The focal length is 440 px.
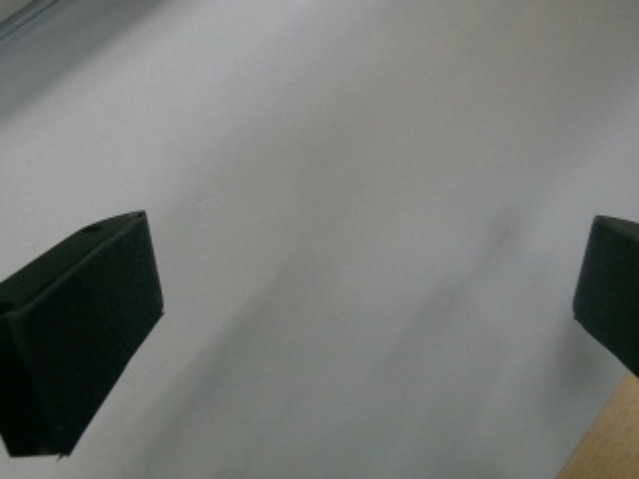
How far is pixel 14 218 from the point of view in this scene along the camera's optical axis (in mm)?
150

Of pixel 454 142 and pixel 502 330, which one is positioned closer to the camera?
pixel 502 330

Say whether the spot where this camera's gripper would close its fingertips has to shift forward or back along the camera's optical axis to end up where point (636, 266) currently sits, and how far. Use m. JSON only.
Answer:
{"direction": "back", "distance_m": 0.037}

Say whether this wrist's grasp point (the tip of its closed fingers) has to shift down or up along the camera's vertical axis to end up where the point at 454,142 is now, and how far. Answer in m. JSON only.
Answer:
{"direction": "up", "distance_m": 0.034}

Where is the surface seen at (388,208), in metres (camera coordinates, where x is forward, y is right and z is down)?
(0.133, 0.021, -0.010)

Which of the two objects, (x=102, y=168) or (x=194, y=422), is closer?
(x=194, y=422)

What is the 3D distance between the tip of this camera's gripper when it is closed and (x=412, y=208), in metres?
0.028

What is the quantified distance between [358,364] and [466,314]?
0.033 metres

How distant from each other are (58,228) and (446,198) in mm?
126

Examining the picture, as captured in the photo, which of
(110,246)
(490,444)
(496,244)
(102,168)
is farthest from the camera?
(102,168)

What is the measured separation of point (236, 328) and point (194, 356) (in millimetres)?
14

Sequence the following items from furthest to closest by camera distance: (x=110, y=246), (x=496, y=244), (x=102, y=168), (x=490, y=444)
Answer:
(x=102, y=168) → (x=496, y=244) → (x=490, y=444) → (x=110, y=246)

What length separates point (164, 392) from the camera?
0.392ft

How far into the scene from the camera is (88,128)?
0.528ft

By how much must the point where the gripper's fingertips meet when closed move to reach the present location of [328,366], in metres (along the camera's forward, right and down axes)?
(0.005, -0.012, 0.032)

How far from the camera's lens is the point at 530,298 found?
11.7 centimetres

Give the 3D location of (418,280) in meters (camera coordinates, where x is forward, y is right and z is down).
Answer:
(0.123, 0.028, 0.012)

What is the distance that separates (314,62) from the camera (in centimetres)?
16.1

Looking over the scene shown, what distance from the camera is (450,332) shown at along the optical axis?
11.6 centimetres

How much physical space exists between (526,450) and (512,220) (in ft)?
0.204

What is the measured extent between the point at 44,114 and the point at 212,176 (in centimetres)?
7.6

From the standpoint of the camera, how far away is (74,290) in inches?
2.58

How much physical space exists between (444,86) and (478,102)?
0.013 meters

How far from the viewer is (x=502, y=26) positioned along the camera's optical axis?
157 mm

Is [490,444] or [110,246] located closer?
[110,246]

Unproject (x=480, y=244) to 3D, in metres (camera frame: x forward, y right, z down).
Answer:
(0.125, 0.047, 0.001)

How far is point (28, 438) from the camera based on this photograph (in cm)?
6.1
